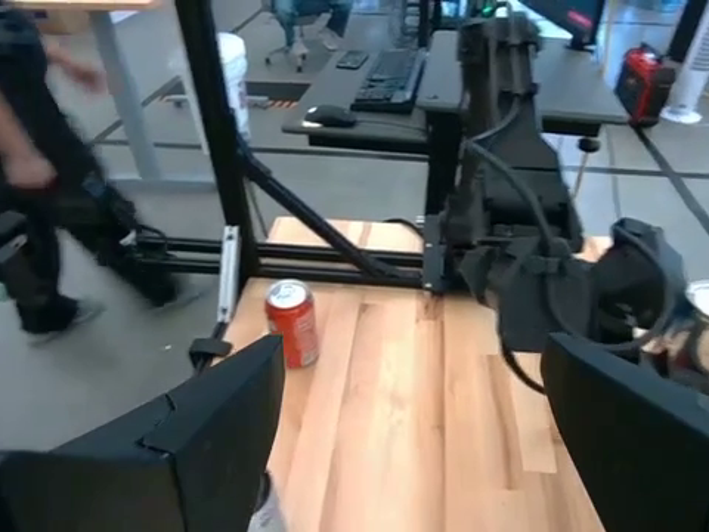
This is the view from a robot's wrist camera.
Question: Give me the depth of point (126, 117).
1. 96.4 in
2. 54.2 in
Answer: 1.

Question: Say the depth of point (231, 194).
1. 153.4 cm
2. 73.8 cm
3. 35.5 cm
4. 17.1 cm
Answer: 2.

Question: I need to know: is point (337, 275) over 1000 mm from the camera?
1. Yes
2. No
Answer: 2.

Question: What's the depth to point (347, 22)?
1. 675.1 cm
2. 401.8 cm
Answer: 2.

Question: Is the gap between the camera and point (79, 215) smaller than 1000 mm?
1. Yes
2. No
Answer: 1.

